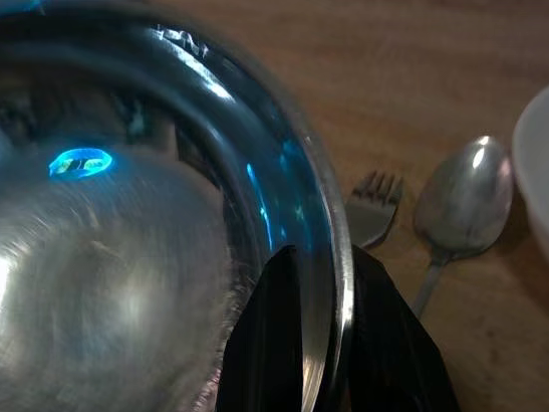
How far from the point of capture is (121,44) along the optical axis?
0.13 m

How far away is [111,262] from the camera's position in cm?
13.4

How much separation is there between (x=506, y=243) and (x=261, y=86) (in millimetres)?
123

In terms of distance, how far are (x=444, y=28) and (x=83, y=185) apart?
0.30m

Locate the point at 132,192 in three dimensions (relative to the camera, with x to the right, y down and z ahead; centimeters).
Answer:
(-5.0, -0.5, 14.4)

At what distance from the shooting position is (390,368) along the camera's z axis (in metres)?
0.07

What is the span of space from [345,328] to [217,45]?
0.09 m

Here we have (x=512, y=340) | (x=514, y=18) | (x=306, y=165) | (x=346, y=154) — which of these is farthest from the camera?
(x=514, y=18)

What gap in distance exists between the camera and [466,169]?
0.546ft

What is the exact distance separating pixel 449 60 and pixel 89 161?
0.25 meters

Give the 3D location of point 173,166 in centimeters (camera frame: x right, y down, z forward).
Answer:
(-3.6, -1.4, 14.4)

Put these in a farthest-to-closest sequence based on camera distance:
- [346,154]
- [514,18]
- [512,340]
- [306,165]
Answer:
[514,18], [346,154], [512,340], [306,165]

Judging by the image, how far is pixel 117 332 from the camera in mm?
122

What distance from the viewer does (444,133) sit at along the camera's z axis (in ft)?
0.75

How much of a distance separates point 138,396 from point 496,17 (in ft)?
1.18

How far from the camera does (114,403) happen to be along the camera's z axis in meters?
0.11

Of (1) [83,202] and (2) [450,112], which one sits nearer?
(1) [83,202]

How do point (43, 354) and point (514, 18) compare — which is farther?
point (514, 18)

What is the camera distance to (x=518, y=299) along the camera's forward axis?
0.485ft

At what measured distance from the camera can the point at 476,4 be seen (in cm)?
34.1

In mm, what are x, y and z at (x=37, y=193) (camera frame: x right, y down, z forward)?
(-86, -5, 147)

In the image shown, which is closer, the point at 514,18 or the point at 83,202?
the point at 83,202
